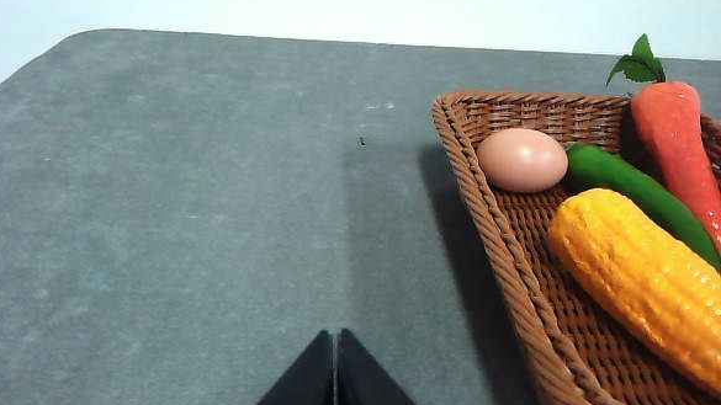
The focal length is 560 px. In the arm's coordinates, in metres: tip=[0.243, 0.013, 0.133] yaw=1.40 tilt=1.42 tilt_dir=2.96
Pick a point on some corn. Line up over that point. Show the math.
Corn: pixel (648, 281)
Going straight down, the gripper lands: below the picture
Offset right in the picture ~ 0.146 m
Offset up in the picture ~ 0.115 m
Picture right, in the arm's axes = (cos(yaw), sin(yaw)) = (cos(1.40), sin(1.40)) = (0.170, 0.985)
Picture up, in the arm's axes = (-sin(yaw), cos(yaw)) = (-0.985, 0.170)
Move = offset right * picture right + offset up * picture up = 0.146 * (0.170, 0.985) + 0.115 * (-0.985, 0.170) = (-0.088, 0.163) m
Target = tip + move = (0.243, 0.013) + (-0.088, 0.163) = (0.155, 0.176) m
Distance to move = sqrt((-0.088)**2 + 0.163**2) = 0.185 m
Lined up before the move (within 0.02 m)? 0.185 >= 0.02, so no
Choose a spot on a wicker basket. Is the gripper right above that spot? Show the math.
Wicker basket: pixel (513, 283)
Going straight down, the gripper lands: below the picture
Offset right in the picture ~ 0.074 m
Offset up in the picture ~ 0.093 m
Picture right, in the arm's axes = (cos(yaw), sin(yaw)) = (cos(1.40), sin(1.40)) = (0.170, 0.985)
Picture up, in the arm's axes = (-sin(yaw), cos(yaw)) = (-0.985, 0.170)
Move = offset right * picture right + offset up * picture up = 0.074 * (0.170, 0.985) + 0.093 * (-0.985, 0.170) = (-0.079, 0.089) m
Target = tip + move = (0.243, 0.013) + (-0.079, 0.089) = (0.164, 0.102) m
Distance to move = sqrt((-0.079)**2 + 0.089**2) = 0.119 m
Lined up (within 0.02 m)? 0.119 >= 0.02, so no
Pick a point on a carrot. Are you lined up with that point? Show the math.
Carrot: pixel (677, 142)
Going straight down, the gripper lands: below the picture
Offset right in the picture ~ 0.224 m
Offset up in the picture ~ 0.246 m
Picture right, in the arm's axes = (cos(yaw), sin(yaw)) = (cos(1.40), sin(1.40)) = (0.170, 0.985)
Picture up, in the arm's axes = (-sin(yaw), cos(yaw)) = (-0.985, 0.170)
Move = offset right * picture right + offset up * picture up = 0.224 * (0.170, 0.985) + 0.246 * (-0.985, 0.170) = (-0.204, 0.262) m
Target = tip + move = (0.243, 0.013) + (-0.204, 0.262) = (0.039, 0.275) m
Distance to move = sqrt((-0.204)**2 + 0.262**2) = 0.332 m
Lined up (within 0.02 m)? 0.332 >= 0.02, so no
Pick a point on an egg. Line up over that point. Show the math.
Egg: pixel (523, 160)
Going straight down, the gripper lands: below the picture
Offset right in the picture ~ 0.128 m
Offset up in the picture ~ 0.250 m
Picture right, in the arm's axes = (cos(yaw), sin(yaw)) = (cos(1.40), sin(1.40)) = (0.170, 0.985)
Picture up, in the arm's axes = (-sin(yaw), cos(yaw)) = (-0.985, 0.170)
Move = offset right * picture right + offset up * picture up = 0.128 * (0.170, 0.985) + 0.250 * (-0.985, 0.170) = (-0.224, 0.169) m
Target = tip + move = (0.243, 0.013) + (-0.224, 0.169) = (0.019, 0.182) m
Distance to move = sqrt((-0.224)**2 + 0.169**2) = 0.281 m
Lined up before the move (within 0.02 m)? 0.281 >= 0.02, so no
